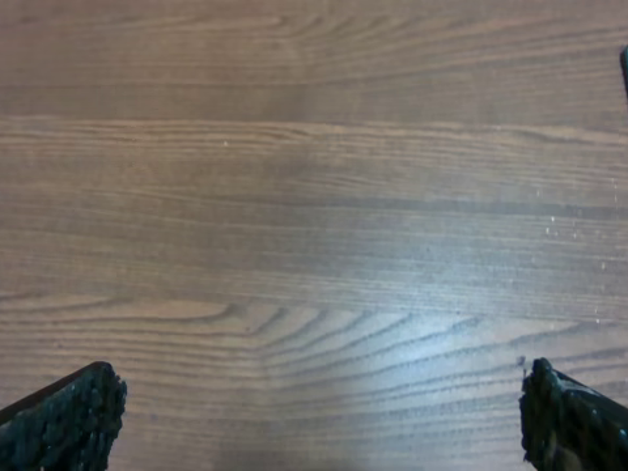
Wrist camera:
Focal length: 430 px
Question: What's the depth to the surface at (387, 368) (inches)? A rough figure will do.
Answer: about 12 in

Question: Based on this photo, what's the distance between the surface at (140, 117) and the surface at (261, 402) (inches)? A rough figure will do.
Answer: about 11 in

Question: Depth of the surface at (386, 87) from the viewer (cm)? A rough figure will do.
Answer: about 38 cm

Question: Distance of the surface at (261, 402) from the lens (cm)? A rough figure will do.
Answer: about 30 cm

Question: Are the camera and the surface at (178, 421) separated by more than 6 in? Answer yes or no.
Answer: yes

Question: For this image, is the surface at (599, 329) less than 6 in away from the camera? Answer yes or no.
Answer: no

